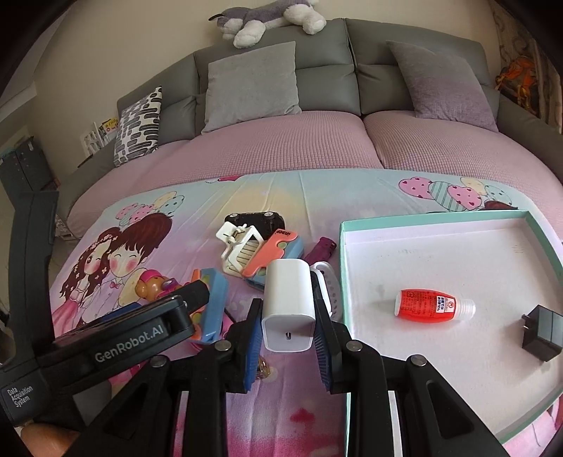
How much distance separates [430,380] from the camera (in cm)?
5.1

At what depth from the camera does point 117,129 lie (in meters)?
0.83

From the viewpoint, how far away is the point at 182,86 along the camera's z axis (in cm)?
81.0

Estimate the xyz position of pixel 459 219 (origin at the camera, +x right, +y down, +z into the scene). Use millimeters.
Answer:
(192, -33, 182)

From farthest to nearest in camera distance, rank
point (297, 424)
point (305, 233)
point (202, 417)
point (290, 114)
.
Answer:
1. point (290, 114)
2. point (305, 233)
3. point (297, 424)
4. point (202, 417)

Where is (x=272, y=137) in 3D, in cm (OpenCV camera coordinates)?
(-3.5, -28.7, 50.8)

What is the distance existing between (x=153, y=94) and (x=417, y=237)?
4.152 feet

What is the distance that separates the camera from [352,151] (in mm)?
413

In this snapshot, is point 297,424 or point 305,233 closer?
point 297,424

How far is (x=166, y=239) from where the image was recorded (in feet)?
0.96

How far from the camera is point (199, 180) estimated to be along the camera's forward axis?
47.2 centimetres

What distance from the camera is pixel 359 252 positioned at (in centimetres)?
21.1

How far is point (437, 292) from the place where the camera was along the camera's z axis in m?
0.14

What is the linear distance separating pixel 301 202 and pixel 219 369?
0.826ft

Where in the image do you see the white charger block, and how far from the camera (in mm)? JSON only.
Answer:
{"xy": [289, 305], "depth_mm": 107}

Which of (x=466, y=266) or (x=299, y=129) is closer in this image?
(x=466, y=266)

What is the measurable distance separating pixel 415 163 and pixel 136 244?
54.7 cm

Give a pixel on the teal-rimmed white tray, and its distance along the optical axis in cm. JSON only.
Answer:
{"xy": [415, 225], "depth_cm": 19.7}

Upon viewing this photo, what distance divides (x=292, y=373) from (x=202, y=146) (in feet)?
2.25

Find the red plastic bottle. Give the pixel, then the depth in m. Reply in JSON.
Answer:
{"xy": [435, 305], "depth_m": 0.135}
